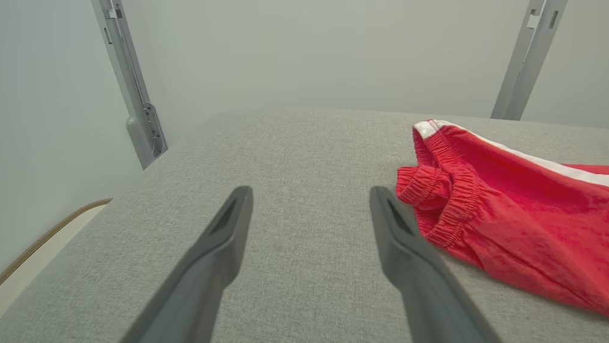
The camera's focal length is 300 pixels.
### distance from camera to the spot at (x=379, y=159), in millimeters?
353 millimeters

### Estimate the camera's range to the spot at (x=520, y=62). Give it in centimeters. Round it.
68 centimeters

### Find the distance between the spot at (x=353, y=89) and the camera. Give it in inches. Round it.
31 inches

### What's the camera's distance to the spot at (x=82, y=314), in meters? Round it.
0.21 meters

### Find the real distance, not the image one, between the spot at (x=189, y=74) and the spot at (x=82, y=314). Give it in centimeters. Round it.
75 centimeters

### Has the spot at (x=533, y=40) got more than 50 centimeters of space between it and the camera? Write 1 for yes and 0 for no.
1

